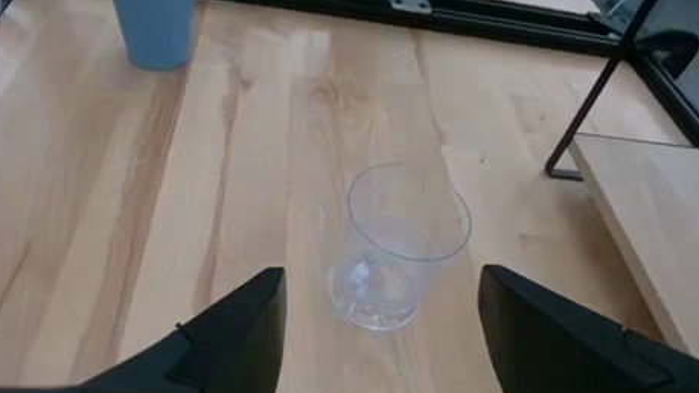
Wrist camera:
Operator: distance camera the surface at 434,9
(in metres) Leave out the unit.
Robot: 0.597
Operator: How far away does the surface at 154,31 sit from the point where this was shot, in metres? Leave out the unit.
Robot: 0.413
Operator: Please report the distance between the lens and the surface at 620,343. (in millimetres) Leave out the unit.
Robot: 70
